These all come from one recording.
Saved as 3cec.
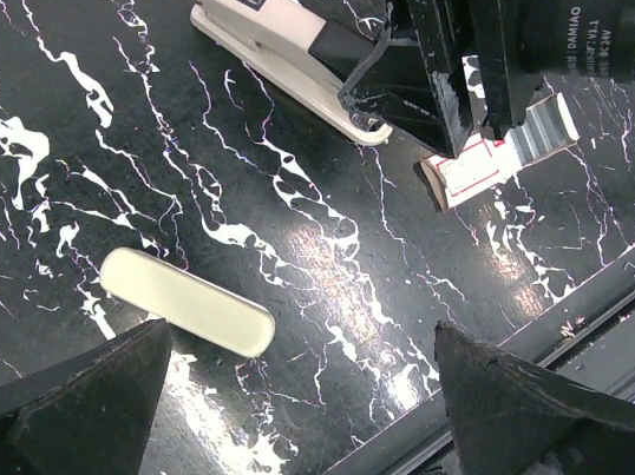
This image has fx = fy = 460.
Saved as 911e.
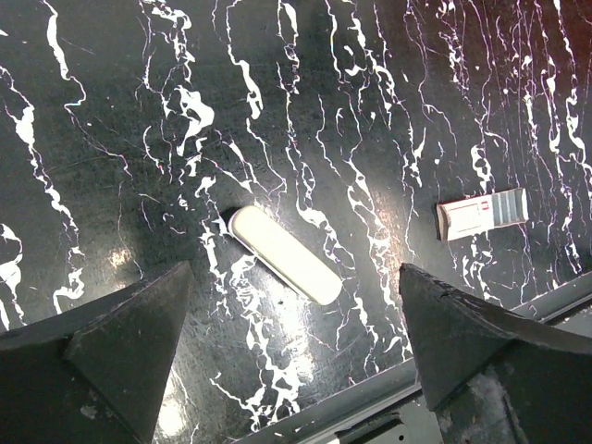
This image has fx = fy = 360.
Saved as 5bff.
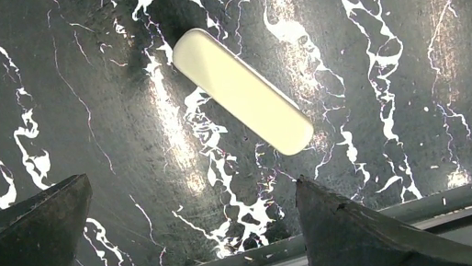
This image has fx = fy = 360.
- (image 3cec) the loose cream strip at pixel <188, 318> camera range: 256 millimetres
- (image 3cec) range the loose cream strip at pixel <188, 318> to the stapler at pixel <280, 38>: 168 millimetres
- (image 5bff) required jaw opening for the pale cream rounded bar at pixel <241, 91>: 29 millimetres
